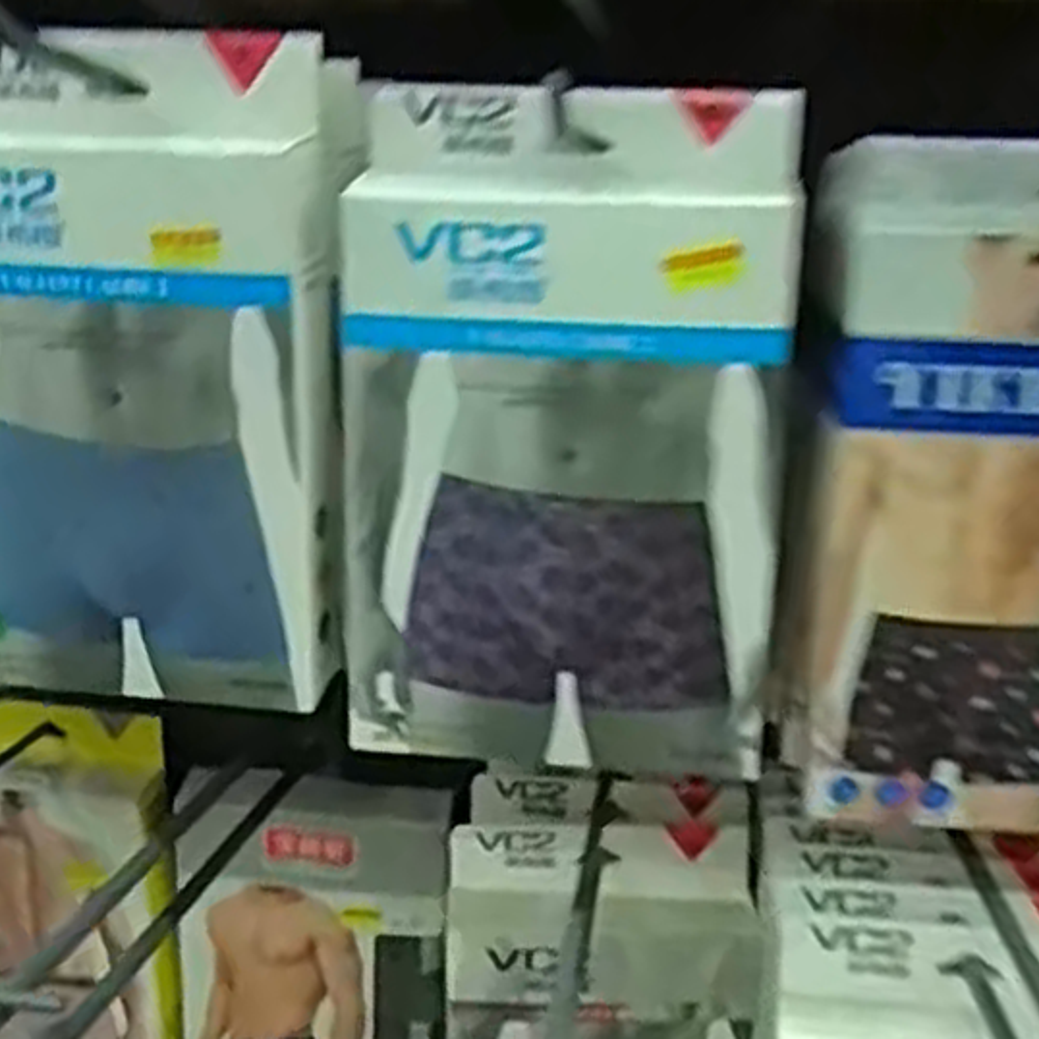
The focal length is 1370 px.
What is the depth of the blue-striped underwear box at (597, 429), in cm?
41.7
